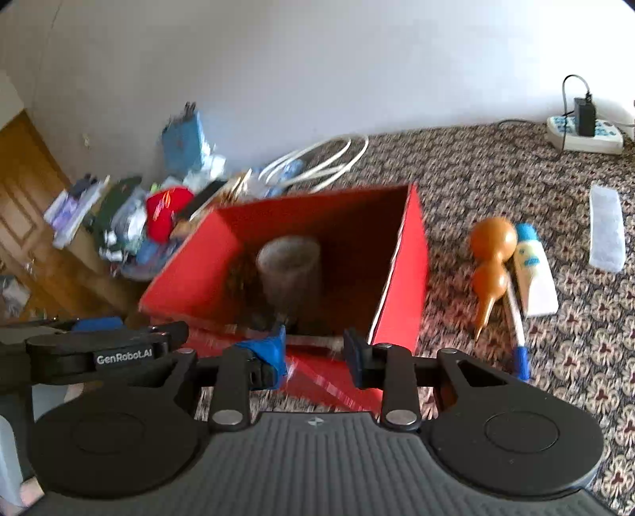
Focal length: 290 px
**Depth reading at point x=285, y=315? Use centimeters. Return JSON.**
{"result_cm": 35.7}

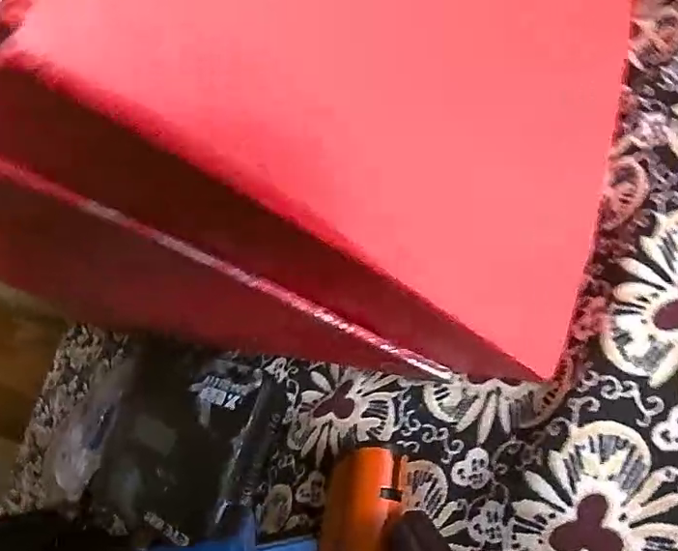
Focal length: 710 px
**Depth reading at point x=371, y=386? Use centimeters. Return JSON.**
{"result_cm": 19.3}

